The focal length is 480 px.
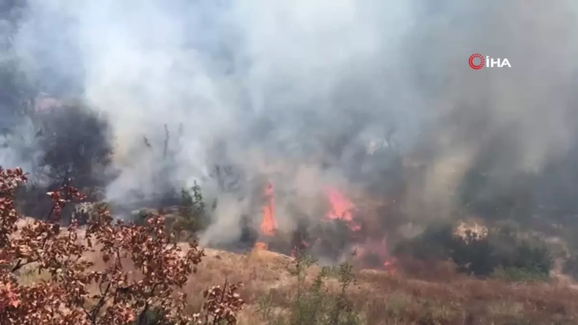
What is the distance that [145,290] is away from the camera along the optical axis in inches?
230

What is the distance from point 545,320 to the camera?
37.8 feet

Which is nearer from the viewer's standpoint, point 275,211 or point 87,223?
point 87,223

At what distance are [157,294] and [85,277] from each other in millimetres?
921

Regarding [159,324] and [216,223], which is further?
[216,223]

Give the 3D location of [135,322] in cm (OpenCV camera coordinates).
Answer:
(-227, 237, 704)

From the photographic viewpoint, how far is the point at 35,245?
15.1 ft

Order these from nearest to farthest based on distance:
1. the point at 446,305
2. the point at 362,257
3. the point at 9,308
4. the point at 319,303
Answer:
the point at 9,308
the point at 319,303
the point at 446,305
the point at 362,257

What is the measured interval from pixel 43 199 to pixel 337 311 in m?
19.2

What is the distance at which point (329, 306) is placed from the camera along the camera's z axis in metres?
9.46

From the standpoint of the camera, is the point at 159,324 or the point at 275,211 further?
the point at 275,211

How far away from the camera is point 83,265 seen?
5430mm

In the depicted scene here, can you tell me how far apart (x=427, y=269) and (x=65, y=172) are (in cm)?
1956

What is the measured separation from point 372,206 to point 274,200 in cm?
524

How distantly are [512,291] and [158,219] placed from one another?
13468mm

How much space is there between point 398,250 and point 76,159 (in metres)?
18.1

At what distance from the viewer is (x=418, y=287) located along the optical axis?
14547mm

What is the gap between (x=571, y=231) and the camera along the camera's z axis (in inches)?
981

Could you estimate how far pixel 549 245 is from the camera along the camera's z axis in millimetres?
23406

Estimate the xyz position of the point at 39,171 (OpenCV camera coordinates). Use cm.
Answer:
(-1341, 47, 2553)

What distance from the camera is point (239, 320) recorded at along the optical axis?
866 centimetres

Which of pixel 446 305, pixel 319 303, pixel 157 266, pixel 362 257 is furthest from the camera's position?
pixel 362 257

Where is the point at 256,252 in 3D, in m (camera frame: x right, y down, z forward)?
(-1.38, 3.73, 19.81)
